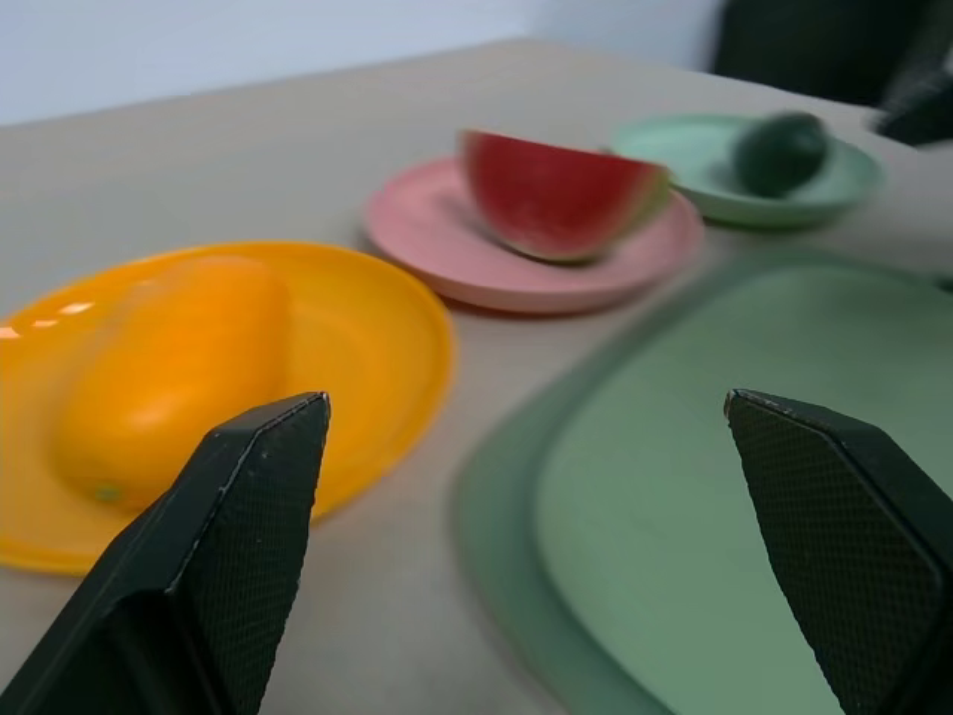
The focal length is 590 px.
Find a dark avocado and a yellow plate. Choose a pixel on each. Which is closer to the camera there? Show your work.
Dark avocado: at (779, 155), depth ≈ 38.3 cm
Yellow plate: at (373, 334), depth ≈ 26.6 cm
Compare the depths: 26.6 < 38.3
Answer: yellow plate
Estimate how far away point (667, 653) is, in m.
0.15
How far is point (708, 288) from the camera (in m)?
0.32
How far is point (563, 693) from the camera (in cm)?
14.8
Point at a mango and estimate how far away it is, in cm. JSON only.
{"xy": [186, 356], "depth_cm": 19.3}
